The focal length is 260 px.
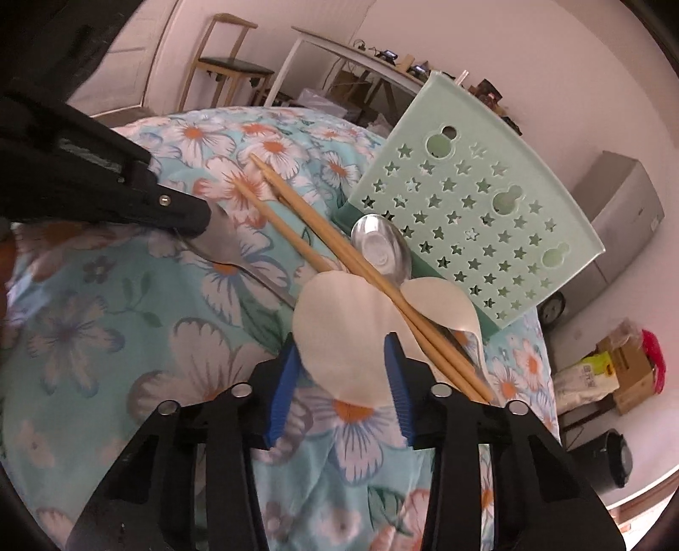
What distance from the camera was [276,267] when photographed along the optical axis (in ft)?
0.411

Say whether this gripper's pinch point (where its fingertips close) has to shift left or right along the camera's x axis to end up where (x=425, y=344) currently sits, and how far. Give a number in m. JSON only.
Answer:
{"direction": "right", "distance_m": 0.042}

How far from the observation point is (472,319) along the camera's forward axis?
14.4cm

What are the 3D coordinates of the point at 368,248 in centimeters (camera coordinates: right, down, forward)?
(1.4, -2.0, 16.2)

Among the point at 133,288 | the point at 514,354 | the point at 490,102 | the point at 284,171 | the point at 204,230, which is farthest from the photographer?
the point at 490,102

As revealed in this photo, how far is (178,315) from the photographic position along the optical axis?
8.7 cm

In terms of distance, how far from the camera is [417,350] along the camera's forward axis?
0.125 m

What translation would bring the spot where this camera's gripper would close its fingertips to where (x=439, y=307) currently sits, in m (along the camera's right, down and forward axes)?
(0.052, -0.021, 0.014)

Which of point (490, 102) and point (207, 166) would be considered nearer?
point (207, 166)

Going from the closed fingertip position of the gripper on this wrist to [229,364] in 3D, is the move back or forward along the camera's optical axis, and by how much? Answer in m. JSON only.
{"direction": "back", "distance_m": 0.042}

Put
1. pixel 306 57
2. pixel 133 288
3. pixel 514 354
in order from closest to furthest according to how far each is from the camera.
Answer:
pixel 133 288 → pixel 514 354 → pixel 306 57

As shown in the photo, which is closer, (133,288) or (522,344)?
(133,288)

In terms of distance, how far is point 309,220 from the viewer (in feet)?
0.504

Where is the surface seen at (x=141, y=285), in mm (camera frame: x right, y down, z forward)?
(-84, 2, 83)

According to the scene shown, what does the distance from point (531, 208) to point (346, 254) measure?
0.115m

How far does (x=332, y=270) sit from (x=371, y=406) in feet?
0.217

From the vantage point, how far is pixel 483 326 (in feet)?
0.582

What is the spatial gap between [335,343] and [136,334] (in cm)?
8.3

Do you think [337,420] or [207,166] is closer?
[337,420]

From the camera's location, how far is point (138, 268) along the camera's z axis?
0.086 metres

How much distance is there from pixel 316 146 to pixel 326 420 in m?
0.220

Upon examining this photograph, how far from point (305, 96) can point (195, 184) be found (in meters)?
1.332

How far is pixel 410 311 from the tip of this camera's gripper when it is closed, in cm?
4.1

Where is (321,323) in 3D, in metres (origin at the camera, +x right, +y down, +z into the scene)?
(-0.011, 0.018, 0.110)

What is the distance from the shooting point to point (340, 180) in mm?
212

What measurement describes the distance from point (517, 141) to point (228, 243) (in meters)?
0.160

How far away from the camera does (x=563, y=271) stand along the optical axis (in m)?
0.128
